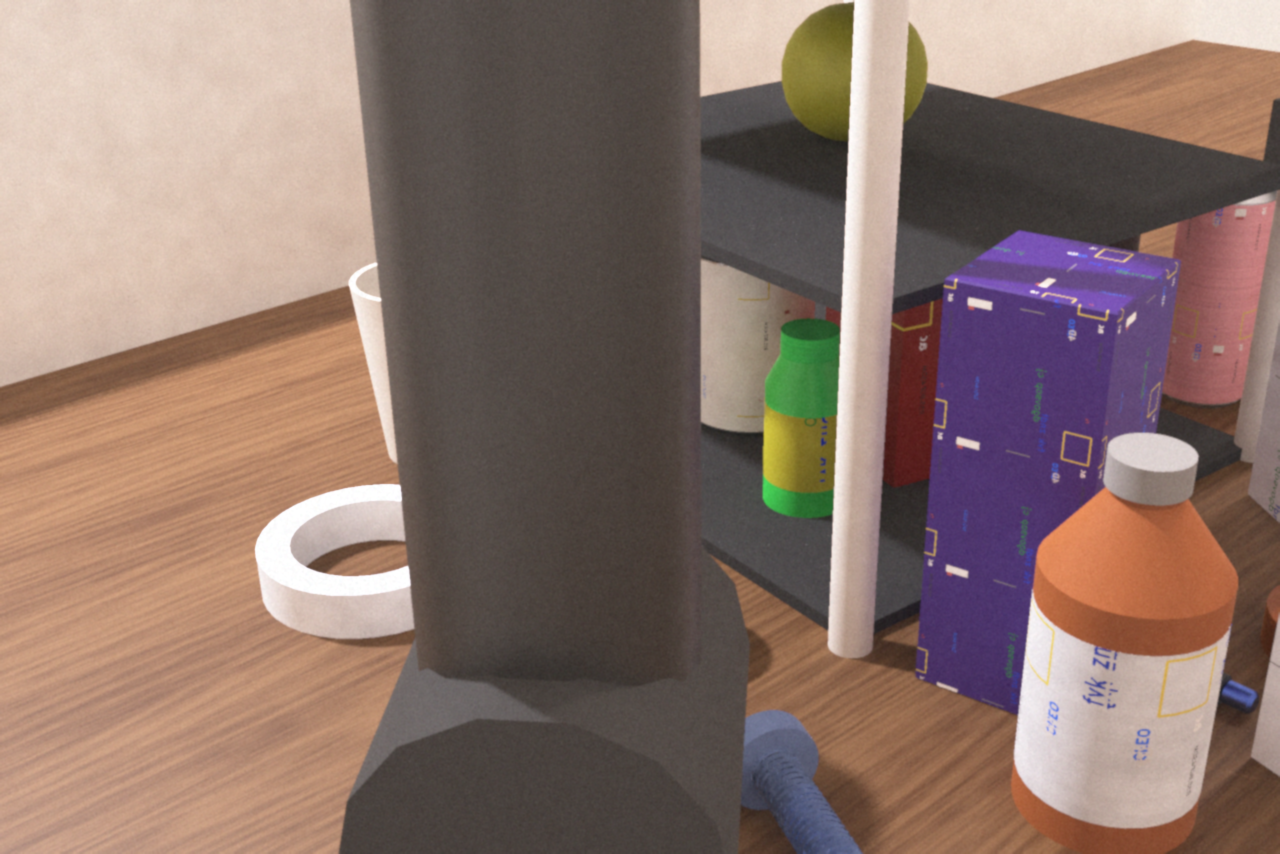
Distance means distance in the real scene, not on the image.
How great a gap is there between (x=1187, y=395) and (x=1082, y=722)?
421mm

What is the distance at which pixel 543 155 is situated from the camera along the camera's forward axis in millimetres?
297

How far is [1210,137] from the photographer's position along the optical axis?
1451 mm

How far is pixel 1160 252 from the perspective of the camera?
1.151 metres

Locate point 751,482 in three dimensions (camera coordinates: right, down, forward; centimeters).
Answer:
(6.1, 3.0, 80.7)

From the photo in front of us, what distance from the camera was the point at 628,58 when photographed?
0.296 m

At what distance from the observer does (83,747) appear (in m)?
0.621

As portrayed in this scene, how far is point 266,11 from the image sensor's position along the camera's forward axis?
1.008 m

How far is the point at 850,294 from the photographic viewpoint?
1.954 ft

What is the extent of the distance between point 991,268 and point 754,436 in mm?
296

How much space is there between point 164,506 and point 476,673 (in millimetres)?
505

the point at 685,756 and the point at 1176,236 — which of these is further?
the point at 1176,236

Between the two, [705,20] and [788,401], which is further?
[705,20]

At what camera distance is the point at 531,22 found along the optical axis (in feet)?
0.936

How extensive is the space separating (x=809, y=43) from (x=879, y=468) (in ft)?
0.925

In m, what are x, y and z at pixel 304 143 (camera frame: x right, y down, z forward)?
(-0.241, -0.204, 1.059)

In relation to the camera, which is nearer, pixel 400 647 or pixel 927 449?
pixel 400 647
